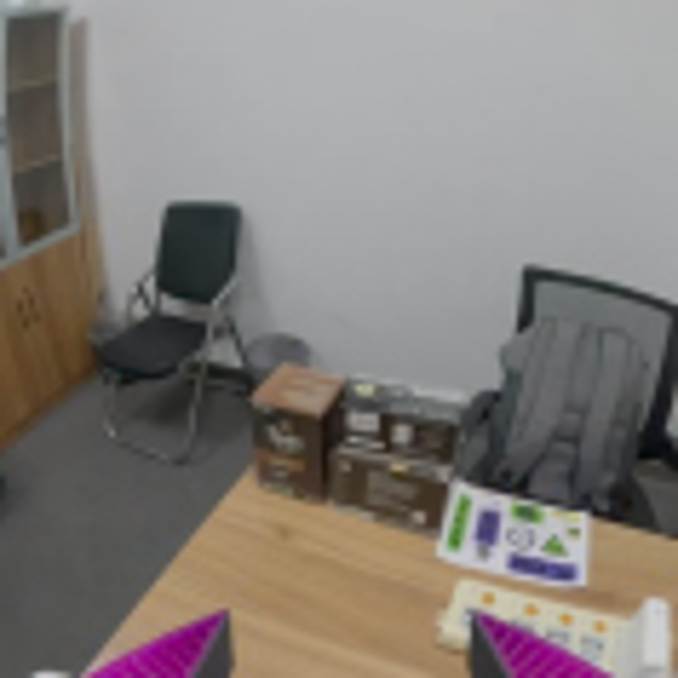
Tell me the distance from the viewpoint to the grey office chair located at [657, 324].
0.981 m
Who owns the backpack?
Can't tell from the photo
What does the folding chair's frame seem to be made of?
It seems to be made of metal.
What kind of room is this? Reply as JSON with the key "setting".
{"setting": "office"}
